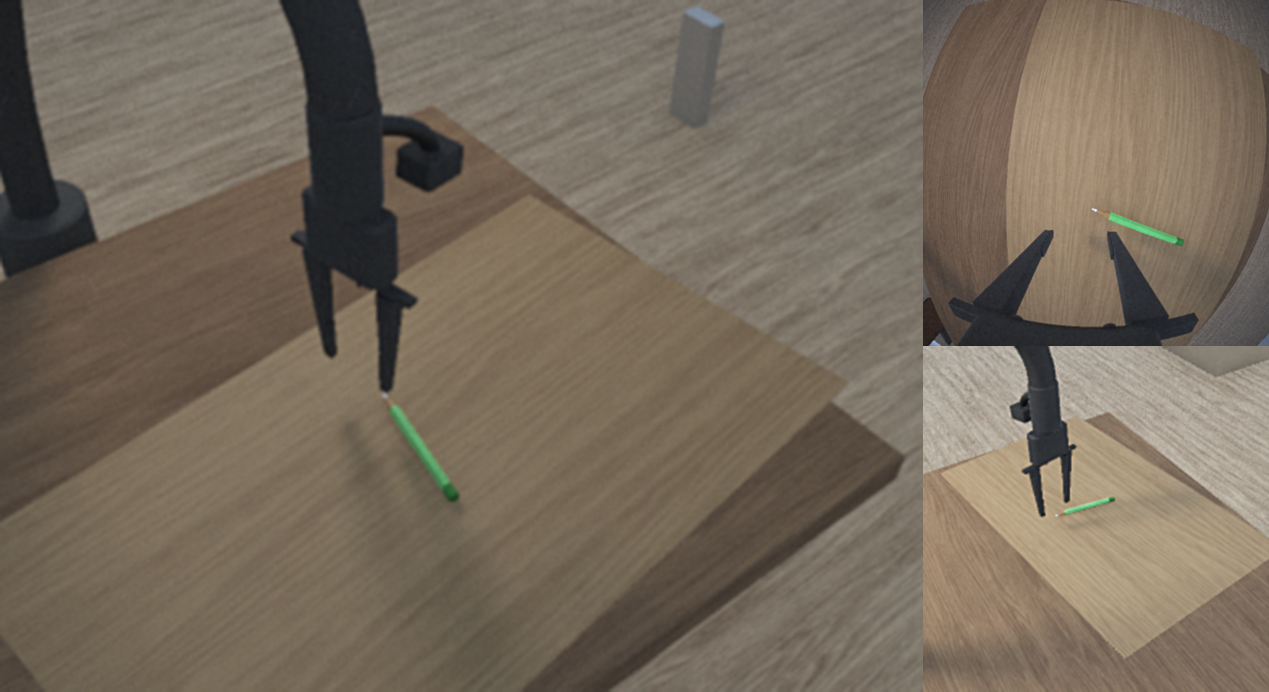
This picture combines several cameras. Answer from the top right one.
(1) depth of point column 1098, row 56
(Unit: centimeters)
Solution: 16.9 cm
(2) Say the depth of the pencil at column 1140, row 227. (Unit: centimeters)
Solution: 17.9 cm
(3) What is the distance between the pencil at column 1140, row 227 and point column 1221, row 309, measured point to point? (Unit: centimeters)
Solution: 193.8 cm
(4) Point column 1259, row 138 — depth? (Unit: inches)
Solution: 6.9 in
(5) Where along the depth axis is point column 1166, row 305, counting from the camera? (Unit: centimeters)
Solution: 20.0 cm
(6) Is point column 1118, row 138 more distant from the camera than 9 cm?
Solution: Yep
